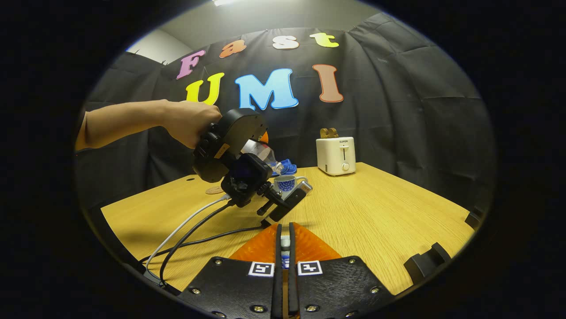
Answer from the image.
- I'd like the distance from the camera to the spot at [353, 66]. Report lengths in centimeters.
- 60.5 centimeters
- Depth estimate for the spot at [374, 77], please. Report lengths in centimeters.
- 58.3 centimeters
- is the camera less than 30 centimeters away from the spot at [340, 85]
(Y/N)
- N
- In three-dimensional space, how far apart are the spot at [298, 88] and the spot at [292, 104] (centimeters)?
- 11.8 centimeters
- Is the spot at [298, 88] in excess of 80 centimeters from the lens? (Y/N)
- N
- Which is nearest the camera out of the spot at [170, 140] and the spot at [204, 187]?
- the spot at [204, 187]
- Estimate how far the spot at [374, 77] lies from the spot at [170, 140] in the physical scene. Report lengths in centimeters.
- 141.1 centimeters
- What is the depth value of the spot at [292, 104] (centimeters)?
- 66.7 centimeters
